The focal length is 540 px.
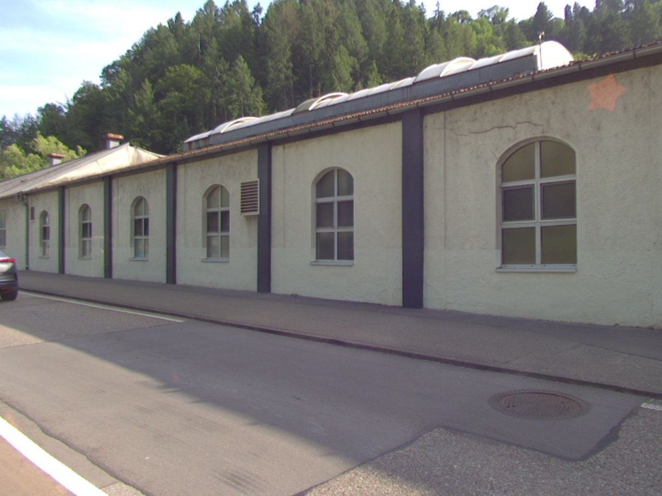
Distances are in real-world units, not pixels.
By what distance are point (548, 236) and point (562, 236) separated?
24cm

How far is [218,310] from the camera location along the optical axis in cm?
1172

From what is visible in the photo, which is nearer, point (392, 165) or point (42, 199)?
point (392, 165)

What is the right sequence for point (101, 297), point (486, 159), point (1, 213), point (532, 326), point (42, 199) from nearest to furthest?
point (532, 326) → point (486, 159) → point (101, 297) → point (42, 199) → point (1, 213)

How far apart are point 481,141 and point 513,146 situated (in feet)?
2.11

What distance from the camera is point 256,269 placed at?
14450 mm

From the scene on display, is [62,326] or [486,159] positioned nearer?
[486,159]

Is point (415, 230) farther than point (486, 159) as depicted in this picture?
Yes

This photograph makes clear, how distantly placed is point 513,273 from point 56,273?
22.6 metres

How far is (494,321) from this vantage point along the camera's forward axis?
30.5 ft

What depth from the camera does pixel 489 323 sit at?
9064 millimetres

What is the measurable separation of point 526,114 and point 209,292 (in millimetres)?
10467

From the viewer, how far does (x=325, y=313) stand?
10.8 m

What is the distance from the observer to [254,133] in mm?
24283

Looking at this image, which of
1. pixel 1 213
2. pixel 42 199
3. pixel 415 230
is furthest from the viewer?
pixel 1 213

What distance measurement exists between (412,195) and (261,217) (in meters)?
4.99

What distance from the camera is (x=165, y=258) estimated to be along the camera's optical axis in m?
18.1

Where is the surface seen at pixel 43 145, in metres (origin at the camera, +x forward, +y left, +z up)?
(82.11, 41.78, 14.71)

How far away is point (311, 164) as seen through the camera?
12904 millimetres

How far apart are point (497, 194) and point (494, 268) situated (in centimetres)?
129

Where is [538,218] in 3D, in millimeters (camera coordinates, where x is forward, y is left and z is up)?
(8871, -3553, 492)

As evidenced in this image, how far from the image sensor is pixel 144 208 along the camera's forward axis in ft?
64.3

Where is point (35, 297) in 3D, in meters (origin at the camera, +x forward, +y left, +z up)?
(12.65, 6.55, -1.07)
